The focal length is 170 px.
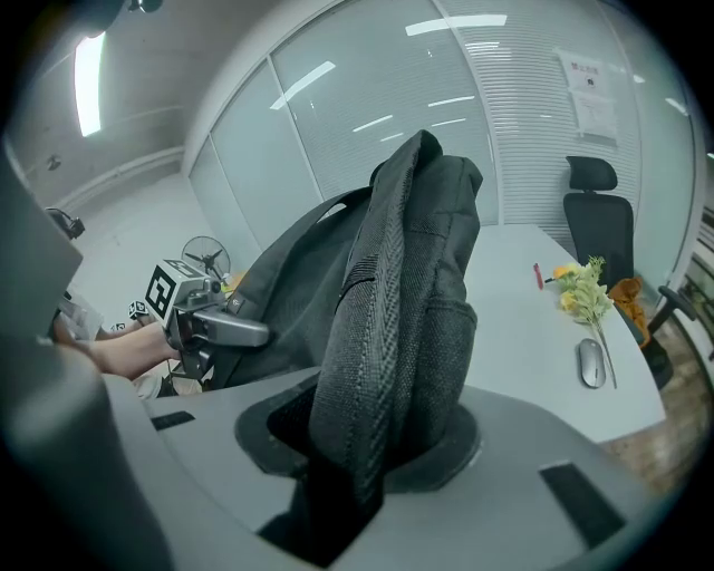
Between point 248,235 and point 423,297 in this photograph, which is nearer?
point 423,297

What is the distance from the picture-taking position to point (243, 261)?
209.1 centimetres

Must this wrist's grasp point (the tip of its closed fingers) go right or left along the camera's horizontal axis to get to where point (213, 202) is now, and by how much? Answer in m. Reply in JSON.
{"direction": "left", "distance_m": 1.862}

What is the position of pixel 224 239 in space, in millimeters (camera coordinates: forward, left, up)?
(2002, 1912, 642)

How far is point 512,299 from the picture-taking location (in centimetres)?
46.3

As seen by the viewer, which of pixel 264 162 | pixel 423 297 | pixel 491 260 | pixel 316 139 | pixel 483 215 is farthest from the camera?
pixel 264 162

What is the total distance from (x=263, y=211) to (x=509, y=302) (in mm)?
1861

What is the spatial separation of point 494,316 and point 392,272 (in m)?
0.59

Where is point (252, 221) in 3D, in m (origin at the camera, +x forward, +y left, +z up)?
(1.547, 1.112, 0.660)

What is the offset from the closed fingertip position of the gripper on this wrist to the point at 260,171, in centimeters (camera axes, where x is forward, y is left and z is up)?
(105.1, 82.5, 101.5)

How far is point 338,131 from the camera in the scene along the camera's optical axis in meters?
0.80

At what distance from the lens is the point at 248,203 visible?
56.28 inches

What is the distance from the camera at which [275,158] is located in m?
1.05

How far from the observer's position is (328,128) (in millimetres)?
810

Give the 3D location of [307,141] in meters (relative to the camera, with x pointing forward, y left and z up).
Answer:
(0.897, 0.339, 0.952)

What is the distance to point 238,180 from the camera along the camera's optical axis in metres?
1.30

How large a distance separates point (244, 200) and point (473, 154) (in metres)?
1.92

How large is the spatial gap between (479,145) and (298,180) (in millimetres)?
1164

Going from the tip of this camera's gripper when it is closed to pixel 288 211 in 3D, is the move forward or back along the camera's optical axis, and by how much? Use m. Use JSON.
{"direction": "forward", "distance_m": 1.190}

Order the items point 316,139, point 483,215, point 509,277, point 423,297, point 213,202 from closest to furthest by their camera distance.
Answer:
point 423,297
point 509,277
point 483,215
point 316,139
point 213,202

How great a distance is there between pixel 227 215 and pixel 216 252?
570 mm

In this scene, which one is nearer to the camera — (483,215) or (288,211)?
(483,215)

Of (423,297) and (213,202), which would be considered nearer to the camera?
(423,297)

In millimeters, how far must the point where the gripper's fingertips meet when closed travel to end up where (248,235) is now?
2143

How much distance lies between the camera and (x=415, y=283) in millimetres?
76

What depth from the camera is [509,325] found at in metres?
0.41

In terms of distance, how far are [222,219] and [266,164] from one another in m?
1.22
